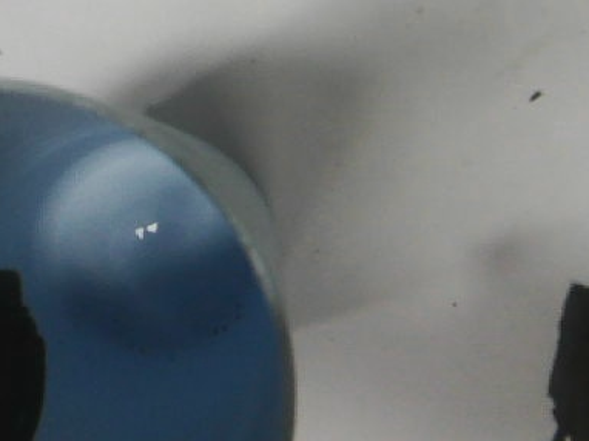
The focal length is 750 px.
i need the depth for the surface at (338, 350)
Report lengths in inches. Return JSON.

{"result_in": 6.9}

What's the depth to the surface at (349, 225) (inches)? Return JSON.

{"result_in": 6.7}

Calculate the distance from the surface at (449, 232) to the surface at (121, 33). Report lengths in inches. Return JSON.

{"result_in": 3.4}

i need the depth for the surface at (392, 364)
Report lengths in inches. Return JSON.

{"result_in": 6.9}

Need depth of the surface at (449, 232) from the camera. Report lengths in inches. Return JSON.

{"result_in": 6.7}

